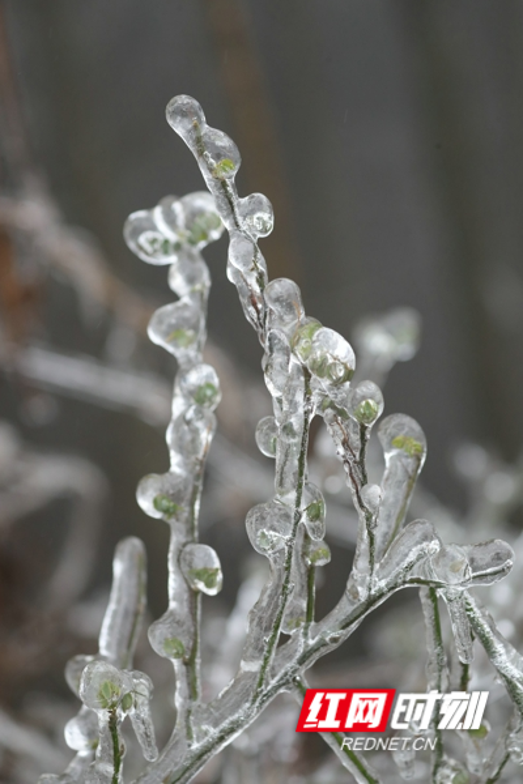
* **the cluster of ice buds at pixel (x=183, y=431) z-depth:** 18.8 centimeters.
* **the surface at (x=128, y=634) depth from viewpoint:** 19.3 centimeters.
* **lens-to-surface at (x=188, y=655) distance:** 17.9 centimeters.
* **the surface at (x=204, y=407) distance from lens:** 18.9 centimeters.
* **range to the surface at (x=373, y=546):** 16.9 centimeters.
